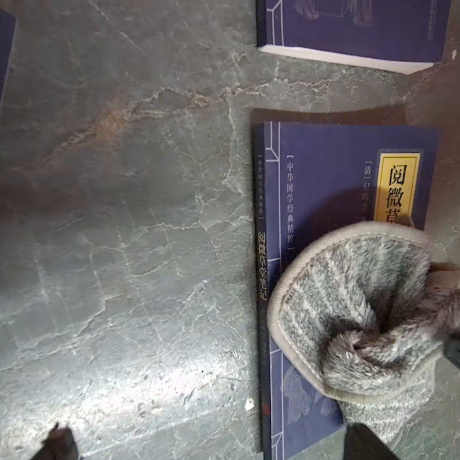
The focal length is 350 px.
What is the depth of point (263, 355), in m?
0.20
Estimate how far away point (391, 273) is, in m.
0.21
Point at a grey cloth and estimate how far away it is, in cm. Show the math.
Position in the image: (367, 308)
Opposite edges: (311, 383), (430, 259)
Size in the image = √((430 - 311)² + (383 - 259)²) = 172 px
Physical size ≈ 9.7 cm
Depth = focal length × physical size / size in the image = 350 × 9.7 / 172 = 19.7 cm
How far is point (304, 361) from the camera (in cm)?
20.4
